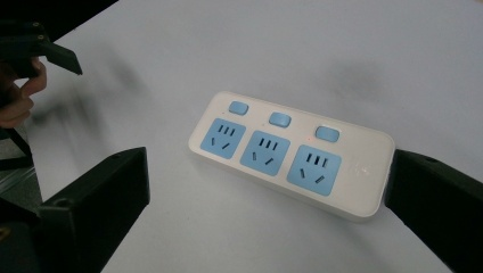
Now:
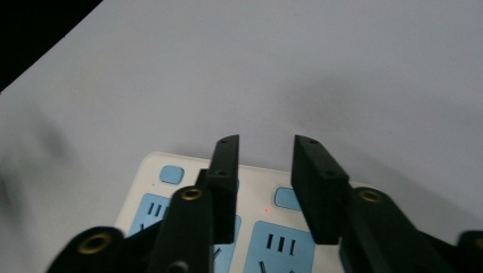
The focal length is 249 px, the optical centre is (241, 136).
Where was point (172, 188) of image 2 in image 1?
[239, 117]
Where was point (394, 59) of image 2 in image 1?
[419, 56]
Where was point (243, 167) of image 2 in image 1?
[295, 110]
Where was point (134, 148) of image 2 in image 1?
[199, 90]
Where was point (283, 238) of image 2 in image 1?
[318, 156]
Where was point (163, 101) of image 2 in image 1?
[225, 58]
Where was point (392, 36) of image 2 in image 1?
[421, 39]
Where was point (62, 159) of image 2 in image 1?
[133, 90]
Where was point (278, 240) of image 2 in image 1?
[315, 157]
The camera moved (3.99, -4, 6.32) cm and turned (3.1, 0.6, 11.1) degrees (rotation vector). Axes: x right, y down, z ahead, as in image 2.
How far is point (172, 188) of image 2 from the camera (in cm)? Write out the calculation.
In image 1: (239, 117)
Lens distortion: small
Without the rotation = (239, 117) rotated by (-3.1, -0.6, -11.1) degrees = (234, 131)
Shift in x = 234 - 172 = 62 px
Pixels from centre = 234 - 241 = -7 px
Depth = (focal length · move right - pixels from centre · move ahead) / shift = (249 · 3.99 - (-7) · 6.32) / 62 = (993.51 - (-44.24)) / 62 = 1037.75 / 62 = 16.7 cm
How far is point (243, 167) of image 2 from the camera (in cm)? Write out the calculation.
In image 1: (295, 110)
Lens distortion: small
Without the rotation = (295, 110) rotated by (-3.1, -0.6, -11.1) degrees = (287, 114)
Shift in y = 114 - 167 = -53 px
Pixels from centre = 114 - 136 = -22 px
Depth = (focal length · move down - pixels from centre · move ahead) / shift = (249 · (-4) - (-22) · 6.32) / (-53) = (-996 - (-139.04)) / (-53) = -856.96 / (-53) = 16.2 cm
